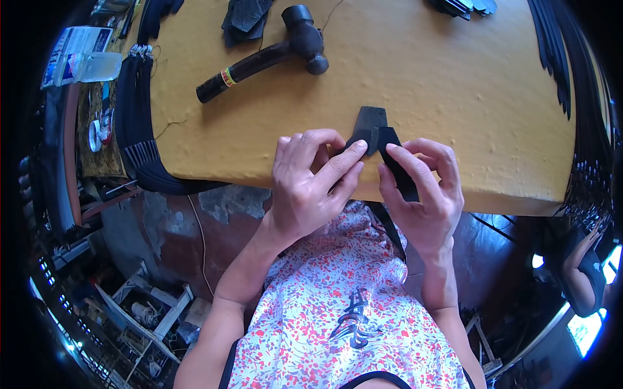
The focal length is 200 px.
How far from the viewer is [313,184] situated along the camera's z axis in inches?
7.15

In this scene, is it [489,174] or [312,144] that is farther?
[489,174]

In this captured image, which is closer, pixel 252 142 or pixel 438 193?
pixel 438 193

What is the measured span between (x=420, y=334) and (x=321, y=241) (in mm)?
255

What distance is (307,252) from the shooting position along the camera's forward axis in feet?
1.248

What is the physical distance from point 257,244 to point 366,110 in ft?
0.711

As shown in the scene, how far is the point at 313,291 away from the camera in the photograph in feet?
0.913

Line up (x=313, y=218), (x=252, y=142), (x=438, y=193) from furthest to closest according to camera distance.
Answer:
(x=252, y=142)
(x=313, y=218)
(x=438, y=193)

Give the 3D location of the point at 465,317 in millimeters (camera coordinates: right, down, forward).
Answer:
(1468, 1257, 1357)

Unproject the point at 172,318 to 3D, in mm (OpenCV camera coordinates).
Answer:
(-1400, 1151, 1179)

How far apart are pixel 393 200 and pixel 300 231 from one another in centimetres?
10.6

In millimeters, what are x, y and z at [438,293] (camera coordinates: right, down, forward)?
(202, 172, 275)

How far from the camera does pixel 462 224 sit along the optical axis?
3.699ft

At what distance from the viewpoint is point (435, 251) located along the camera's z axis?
204 mm

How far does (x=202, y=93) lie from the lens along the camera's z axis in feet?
0.610

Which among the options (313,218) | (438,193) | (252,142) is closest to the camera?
(438,193)

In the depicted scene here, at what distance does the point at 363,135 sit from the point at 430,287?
0.273 m

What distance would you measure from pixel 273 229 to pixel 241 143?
0.113 metres

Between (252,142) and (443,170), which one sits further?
(252,142)

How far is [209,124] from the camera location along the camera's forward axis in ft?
0.720

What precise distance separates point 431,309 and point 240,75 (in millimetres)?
497

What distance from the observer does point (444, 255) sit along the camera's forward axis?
217mm

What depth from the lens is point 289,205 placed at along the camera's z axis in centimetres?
19.2
